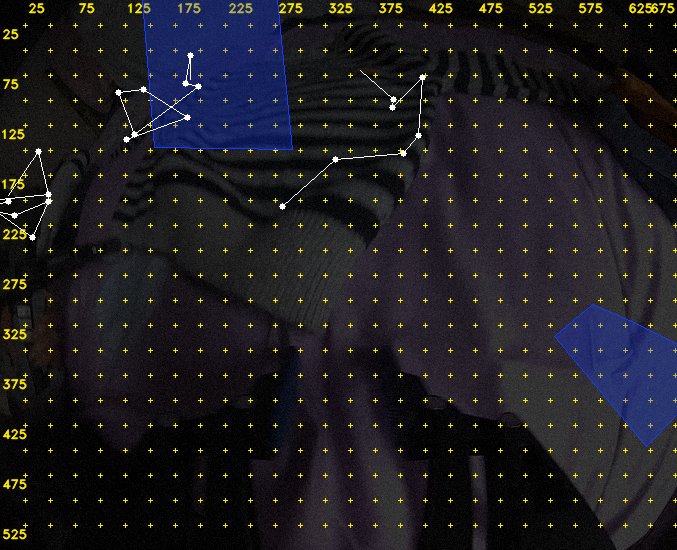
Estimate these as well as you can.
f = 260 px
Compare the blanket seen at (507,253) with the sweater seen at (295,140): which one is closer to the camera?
The blanket seen at (507,253) and the sweater seen at (295,140) differ in depth, and the closer of them is the blanket.
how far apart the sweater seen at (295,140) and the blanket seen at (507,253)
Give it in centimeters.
The real-world distance between the sweater seen at (295,140) and the blanket seen at (507,253) is approximately 17.5cm.
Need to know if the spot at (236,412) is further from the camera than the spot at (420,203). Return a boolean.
false
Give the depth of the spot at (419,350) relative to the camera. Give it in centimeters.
The camera depth at the spot at (419,350) is 11.4cm.
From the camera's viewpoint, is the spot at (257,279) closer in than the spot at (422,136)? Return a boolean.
true
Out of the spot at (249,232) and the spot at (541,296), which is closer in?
Weighing the spot at (249,232) against the spot at (541,296) for camera distance, the nearer is the spot at (541,296).
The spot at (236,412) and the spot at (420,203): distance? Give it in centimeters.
The real-world distance between the spot at (236,412) and the spot at (420,203) is approximately 14.2cm.
